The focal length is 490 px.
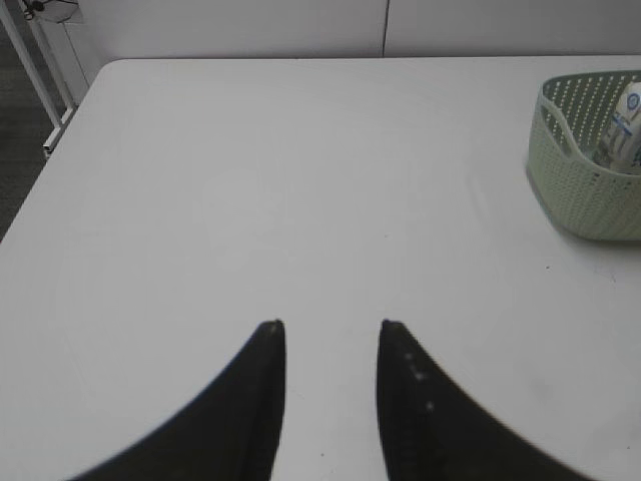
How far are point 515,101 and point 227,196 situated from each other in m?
0.346

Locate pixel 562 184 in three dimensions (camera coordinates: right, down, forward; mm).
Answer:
(196, -32, 403)

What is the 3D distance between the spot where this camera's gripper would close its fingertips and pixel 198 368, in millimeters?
260

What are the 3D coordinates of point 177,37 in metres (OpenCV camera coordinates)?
(-0.181, -0.237, 0.629)

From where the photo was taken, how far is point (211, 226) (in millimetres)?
444

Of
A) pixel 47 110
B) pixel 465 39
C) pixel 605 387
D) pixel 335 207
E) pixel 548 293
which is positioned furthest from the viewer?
pixel 47 110

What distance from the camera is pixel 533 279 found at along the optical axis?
39.8cm

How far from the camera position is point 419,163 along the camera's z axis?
496 mm

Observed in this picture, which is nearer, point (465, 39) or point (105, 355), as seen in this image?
point (105, 355)

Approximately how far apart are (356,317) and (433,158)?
0.671 feet

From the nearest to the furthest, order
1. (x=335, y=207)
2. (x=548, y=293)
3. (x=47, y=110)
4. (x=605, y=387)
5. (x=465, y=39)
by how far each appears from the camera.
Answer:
(x=605, y=387) → (x=548, y=293) → (x=335, y=207) → (x=465, y=39) → (x=47, y=110)

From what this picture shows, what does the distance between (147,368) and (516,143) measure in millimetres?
409

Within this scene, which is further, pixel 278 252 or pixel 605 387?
pixel 278 252

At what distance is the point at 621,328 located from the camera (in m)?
0.369

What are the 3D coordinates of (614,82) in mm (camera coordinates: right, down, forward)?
(271, -130, 458)

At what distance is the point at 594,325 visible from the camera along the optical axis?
37.1 centimetres

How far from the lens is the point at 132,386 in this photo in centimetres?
34.7

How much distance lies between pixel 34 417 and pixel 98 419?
0.045 metres

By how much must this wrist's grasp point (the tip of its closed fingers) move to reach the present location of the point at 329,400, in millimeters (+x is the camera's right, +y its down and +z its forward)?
(3, 84, 216)

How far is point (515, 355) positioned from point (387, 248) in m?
0.129

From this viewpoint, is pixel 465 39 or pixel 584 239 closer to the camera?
pixel 584 239

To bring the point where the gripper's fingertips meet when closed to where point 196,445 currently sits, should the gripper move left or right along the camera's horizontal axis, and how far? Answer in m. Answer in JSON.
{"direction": "left", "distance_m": 0.020}

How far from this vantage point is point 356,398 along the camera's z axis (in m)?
0.336

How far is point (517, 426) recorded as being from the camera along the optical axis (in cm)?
33.5

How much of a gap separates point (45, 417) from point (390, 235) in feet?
0.954

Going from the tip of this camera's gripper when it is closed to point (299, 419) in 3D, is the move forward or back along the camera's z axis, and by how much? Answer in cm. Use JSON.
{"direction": "forward", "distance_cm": 20.8}

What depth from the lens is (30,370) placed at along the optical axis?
35.9cm
